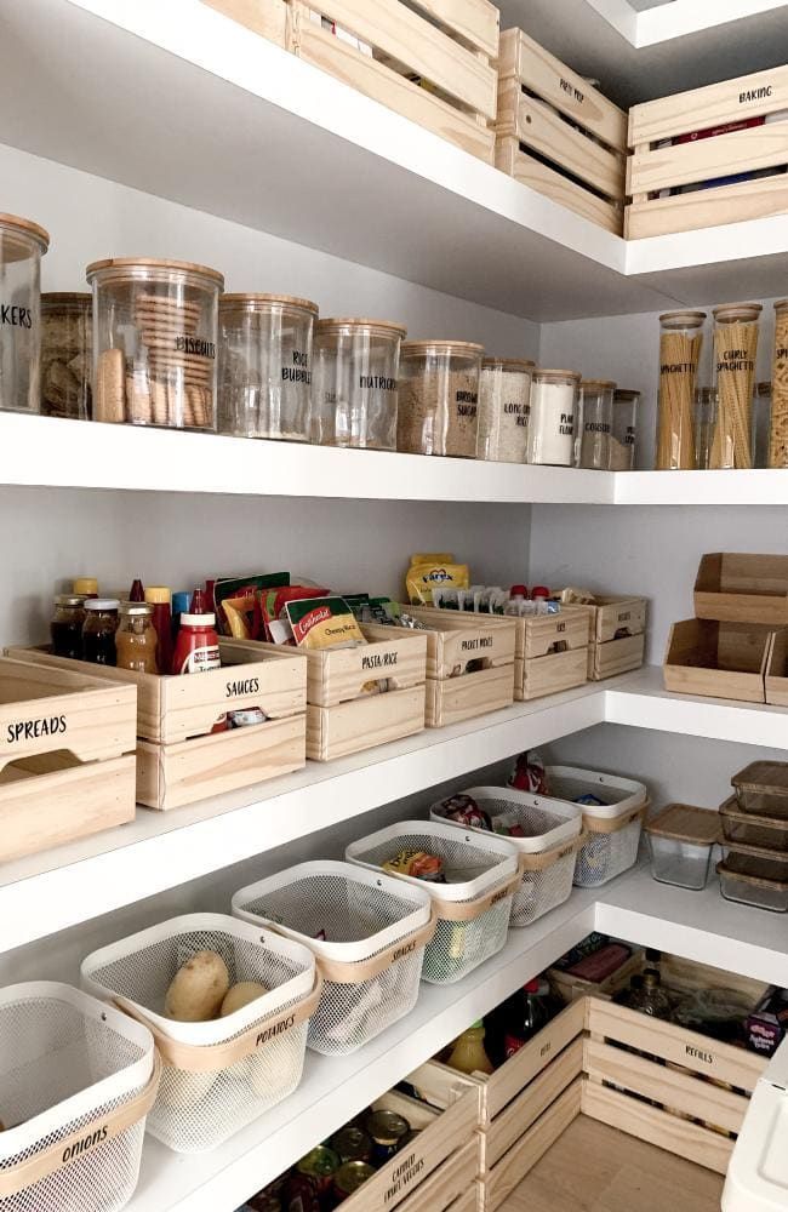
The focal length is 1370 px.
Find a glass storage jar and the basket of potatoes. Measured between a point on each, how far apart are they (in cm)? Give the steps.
Glass storage jar: at (154, 342), depth ~ 137.8 cm
Basket of potatoes: at (212, 1018), depth ~ 158.5 cm
Gap across the image ~ 74.4 cm
Depth gap = 158.5 - 137.8 = 20.7 cm
Distance = sqrt(gap across the image**2 + depth gap**2) = sqrt(74.4**2 + 20.7**2) = 77.2 cm
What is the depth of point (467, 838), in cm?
204.6
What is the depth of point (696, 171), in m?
1.993
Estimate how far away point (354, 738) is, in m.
1.673
